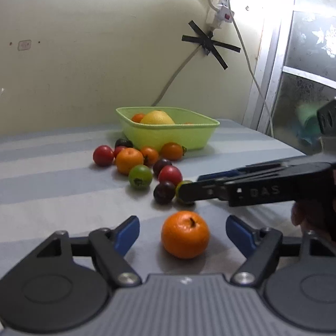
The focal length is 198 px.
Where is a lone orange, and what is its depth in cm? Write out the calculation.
Position in the image: (185, 234)
Opposite edges: (160, 234), (210, 234)
Span in the image = 210 - 160 = 50 px
Physical span ~ 3.7 cm
Depth = focal length * physical span / span in the image = 198 * 3.7 / 50 = 14.7 cm
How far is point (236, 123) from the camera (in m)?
0.682
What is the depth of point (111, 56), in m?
0.405
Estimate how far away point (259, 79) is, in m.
0.667
